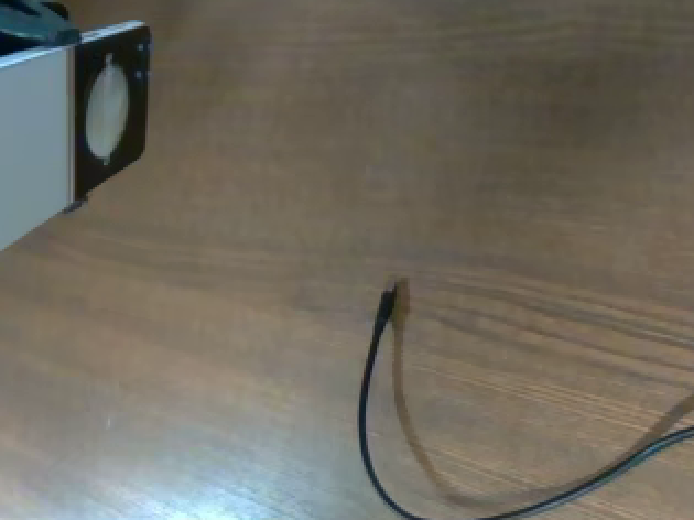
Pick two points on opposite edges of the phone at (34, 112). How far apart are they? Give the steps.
True size ≈ 7.0 cm
Endpoints: (19, 54), (62, 211)
Size in pixels = sqrt((62 - 19)^2 + (211 - 54)^2) = 163 px
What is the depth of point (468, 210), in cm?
42.4
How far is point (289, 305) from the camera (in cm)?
48.8
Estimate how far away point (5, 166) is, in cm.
27.0
